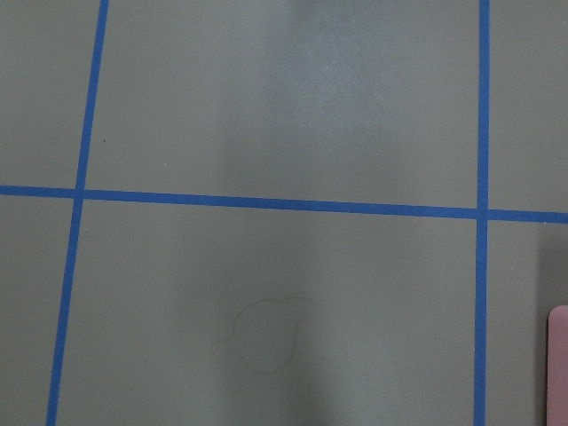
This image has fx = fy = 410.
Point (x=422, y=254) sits 39.7 centimetres from the camera.
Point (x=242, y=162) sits 42.1 centimetres from the camera.
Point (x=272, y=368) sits 39.6 centimetres from the camera.
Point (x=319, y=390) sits 39.0 centimetres from the camera.
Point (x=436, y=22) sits 42.2 centimetres from the camera.
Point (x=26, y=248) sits 42.7 centimetres from the camera.
